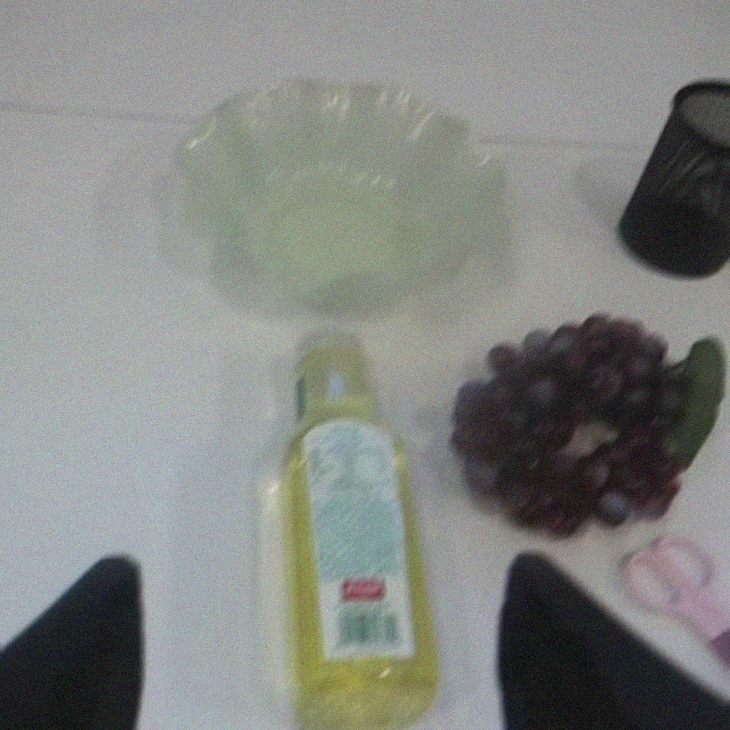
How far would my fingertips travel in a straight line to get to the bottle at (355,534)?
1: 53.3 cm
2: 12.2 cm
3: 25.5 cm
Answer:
3
